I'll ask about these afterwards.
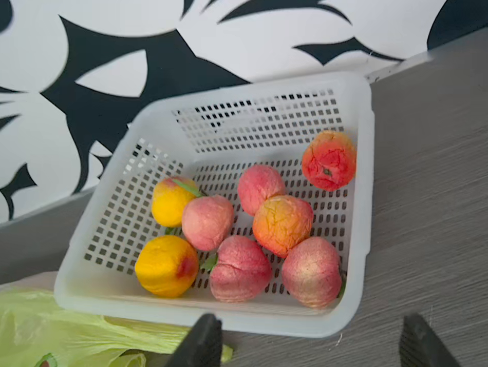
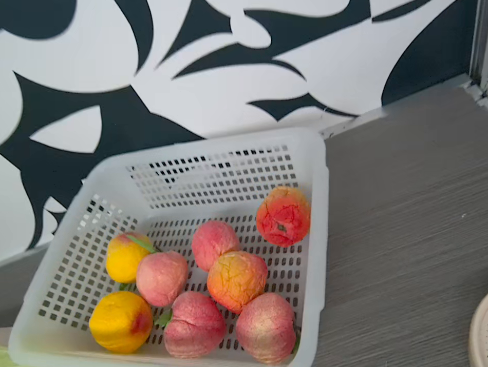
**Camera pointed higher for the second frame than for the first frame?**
yes

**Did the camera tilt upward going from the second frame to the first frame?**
no

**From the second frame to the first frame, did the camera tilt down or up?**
down

